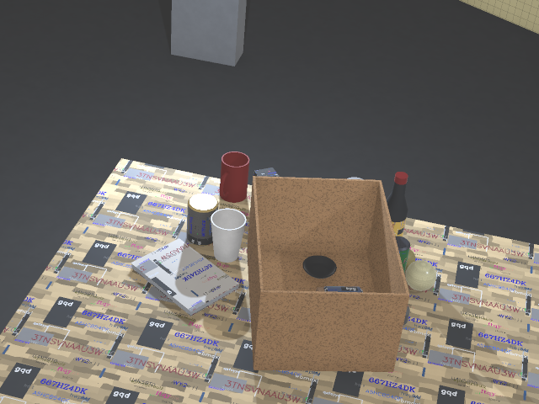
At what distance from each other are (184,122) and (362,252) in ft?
6.378

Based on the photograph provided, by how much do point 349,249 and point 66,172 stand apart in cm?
176.0

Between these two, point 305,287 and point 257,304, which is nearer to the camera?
point 257,304

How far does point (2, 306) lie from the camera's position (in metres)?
3.225

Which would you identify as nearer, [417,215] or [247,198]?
[247,198]

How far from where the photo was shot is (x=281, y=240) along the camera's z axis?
2386mm

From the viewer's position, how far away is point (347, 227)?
7.786 ft

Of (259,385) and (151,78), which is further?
(151,78)

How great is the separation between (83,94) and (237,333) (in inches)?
95.03

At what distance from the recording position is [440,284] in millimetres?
2357

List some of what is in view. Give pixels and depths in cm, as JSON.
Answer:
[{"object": "cup", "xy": [227, 233], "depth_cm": 229.4}, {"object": "mug", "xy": [234, 177], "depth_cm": 250.8}]

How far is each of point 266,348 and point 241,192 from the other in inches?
23.57

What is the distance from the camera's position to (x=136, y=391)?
2.012m

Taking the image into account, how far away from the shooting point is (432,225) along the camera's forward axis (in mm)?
2543

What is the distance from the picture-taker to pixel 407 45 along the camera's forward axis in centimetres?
494.9

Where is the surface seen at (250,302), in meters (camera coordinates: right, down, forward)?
(-0.043, 0.227, 2.229)

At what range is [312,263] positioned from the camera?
236.8 centimetres

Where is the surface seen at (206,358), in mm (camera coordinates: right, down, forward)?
(-134, 333, 2103)
